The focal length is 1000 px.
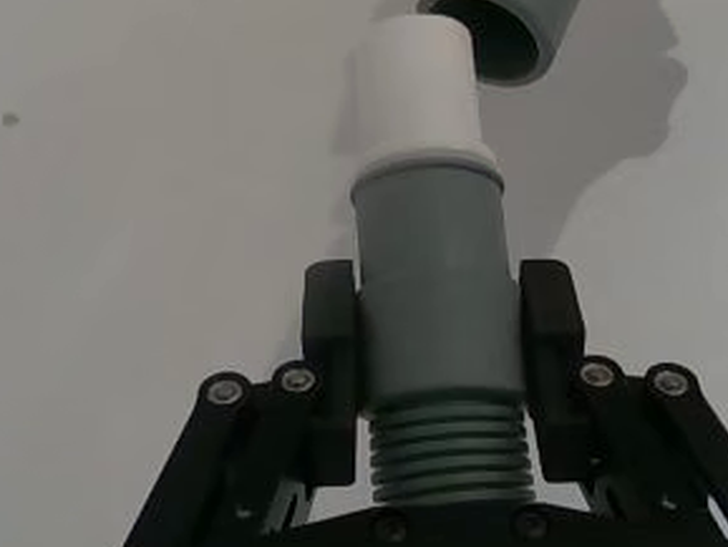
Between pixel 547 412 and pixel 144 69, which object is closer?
pixel 547 412

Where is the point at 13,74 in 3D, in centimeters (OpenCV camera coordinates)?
(-12.0, -6.9, 34.0)

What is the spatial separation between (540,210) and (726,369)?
6.8 cm

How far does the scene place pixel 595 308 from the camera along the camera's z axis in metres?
0.277

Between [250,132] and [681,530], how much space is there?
8.70 inches

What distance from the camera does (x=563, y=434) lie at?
0.147 m

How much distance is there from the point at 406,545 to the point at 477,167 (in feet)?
0.232

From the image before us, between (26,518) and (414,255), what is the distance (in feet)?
0.569

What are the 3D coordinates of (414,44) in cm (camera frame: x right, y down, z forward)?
(0.9, -4.0, 16.8)

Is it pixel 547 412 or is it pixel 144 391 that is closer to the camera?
pixel 547 412

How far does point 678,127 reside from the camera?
292mm

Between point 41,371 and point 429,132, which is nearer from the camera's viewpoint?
point 429,132

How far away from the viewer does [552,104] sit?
301 mm

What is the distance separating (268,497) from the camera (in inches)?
5.22

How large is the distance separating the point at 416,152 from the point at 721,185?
155mm

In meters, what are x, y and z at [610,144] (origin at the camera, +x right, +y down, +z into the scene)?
(0.074, -0.039, 0.294)

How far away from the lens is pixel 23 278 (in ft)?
1.021

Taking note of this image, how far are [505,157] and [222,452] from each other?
0.583 ft

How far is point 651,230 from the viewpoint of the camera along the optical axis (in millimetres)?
282

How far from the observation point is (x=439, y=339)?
0.502 ft

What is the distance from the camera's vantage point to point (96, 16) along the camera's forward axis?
0.343 metres
